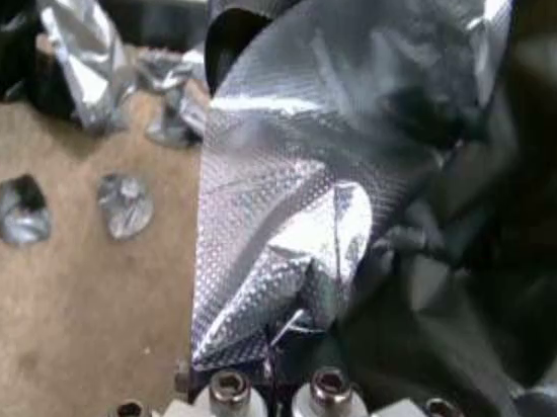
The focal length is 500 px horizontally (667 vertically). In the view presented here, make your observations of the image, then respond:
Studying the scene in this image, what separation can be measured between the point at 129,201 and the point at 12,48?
0.15 metres

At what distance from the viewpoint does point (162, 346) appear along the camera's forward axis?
39.1 centimetres

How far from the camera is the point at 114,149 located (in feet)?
1.57

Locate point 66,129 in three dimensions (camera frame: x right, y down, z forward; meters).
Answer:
(-0.212, -0.060, 0.477)

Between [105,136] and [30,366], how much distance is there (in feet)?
0.65

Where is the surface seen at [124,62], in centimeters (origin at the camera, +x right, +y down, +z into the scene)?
(-13.9, -9.8, 43.6)

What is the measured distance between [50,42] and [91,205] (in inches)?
4.44

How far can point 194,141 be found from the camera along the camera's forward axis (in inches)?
20.06

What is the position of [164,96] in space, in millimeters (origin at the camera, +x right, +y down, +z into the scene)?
(-123, -90, 529)

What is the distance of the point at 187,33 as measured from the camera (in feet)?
1.84

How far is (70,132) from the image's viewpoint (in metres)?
0.48

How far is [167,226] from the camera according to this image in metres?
0.45

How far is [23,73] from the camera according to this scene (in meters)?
0.46

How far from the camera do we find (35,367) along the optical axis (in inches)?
13.98

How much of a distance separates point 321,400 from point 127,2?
506mm

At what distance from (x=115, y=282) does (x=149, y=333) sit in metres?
0.05

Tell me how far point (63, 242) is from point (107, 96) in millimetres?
105

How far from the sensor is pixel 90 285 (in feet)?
1.32
